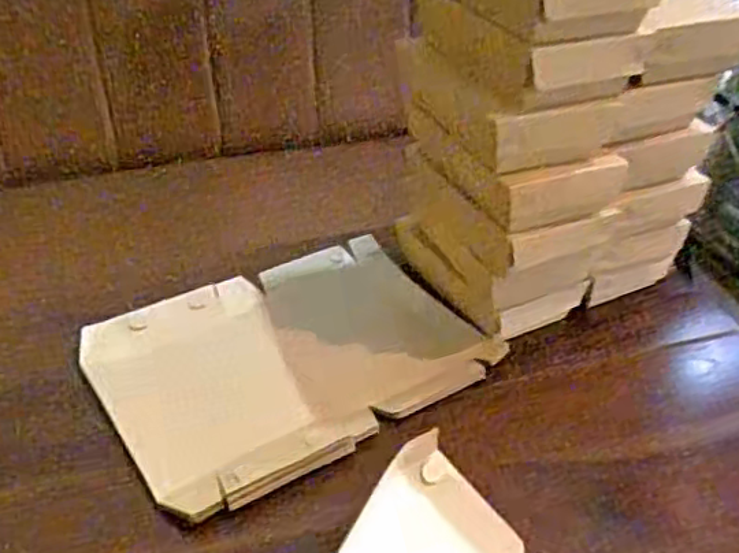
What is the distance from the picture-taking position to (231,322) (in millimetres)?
737

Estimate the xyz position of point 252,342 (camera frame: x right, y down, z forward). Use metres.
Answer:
(-0.108, 0.061, 0.716)

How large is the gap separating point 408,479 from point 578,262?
0.270 m

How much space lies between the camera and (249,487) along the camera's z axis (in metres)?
0.576

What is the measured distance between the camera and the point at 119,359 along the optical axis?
68.8 centimetres

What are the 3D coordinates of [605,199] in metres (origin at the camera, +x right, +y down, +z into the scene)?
(0.190, -0.062, 0.627)

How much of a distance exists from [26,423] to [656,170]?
0.605 metres

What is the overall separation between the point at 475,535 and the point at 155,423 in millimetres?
275

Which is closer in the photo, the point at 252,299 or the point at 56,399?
the point at 56,399

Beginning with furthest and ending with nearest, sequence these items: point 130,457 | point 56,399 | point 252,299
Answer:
point 252,299
point 56,399
point 130,457

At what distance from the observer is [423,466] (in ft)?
1.745

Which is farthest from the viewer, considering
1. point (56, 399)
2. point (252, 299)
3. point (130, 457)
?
point (252, 299)

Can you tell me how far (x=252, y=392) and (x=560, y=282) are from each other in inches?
11.43

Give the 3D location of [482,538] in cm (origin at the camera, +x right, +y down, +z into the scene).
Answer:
(7.8, 18.1, 53.7)

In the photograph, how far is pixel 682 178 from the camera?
2.334 ft

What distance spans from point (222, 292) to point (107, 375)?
0.149 m

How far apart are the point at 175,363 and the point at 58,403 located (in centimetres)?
10.6

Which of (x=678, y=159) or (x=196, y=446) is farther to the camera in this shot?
(x=678, y=159)

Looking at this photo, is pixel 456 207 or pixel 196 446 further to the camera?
pixel 456 207

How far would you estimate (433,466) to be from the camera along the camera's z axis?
1.751 ft

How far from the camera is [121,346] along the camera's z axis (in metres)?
0.701

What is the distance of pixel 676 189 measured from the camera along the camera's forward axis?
2.363 feet

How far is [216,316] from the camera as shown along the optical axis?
0.744 m
